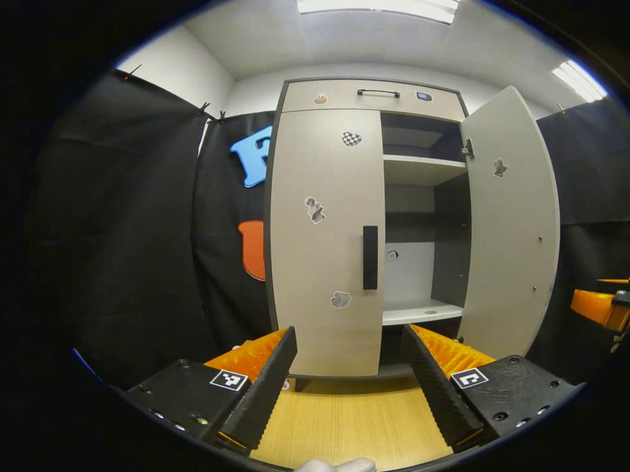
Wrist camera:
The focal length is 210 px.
Quick check: how far is the surface at (455, 347) from the surface at (434, 372) (cm)? A rough figure will do.
3cm
Quick check: how far is the surface at (506, 264) from the surface at (351, 90) (cm)? A rough figure will do.
60cm
Quick check: how far is the surface at (501, 160) from the surface at (387, 111) (cm)? A rough figure will do.
31cm
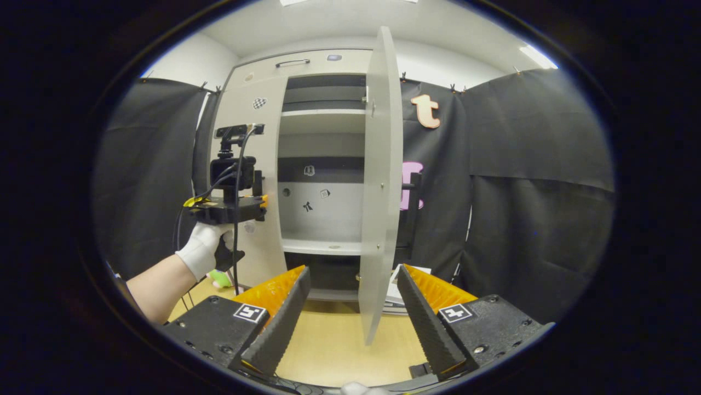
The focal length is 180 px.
Quick check: how far is the surface at (350, 318) from the surface at (406, 91) (cm)? A rough figure will do.
147cm
Quick check: how far is the surface at (387, 201) from the surface at (353, 75) (cm)? A rough figure will do.
49cm
Quick check: how far is the surface at (300, 104) from the surface at (483, 148) (cm)? A rough figure will do.
107cm
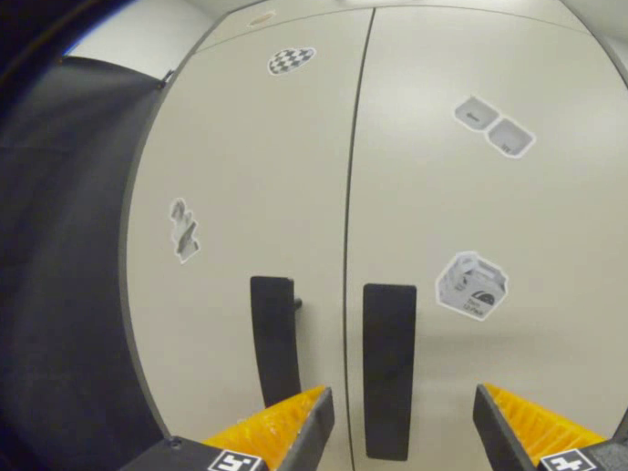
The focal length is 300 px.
Quick check: how far is the surface at (506, 155) from the surface at (234, 155) (cm)? A rough figure will do.
21cm
Quick check: how far is the surface at (306, 312) from the surface at (440, 359) (cm)? A rough figure will do.
10cm
Quick check: how far is the surface at (450, 332) from the surface at (241, 331) (cm)? A rough figure will do.
16cm
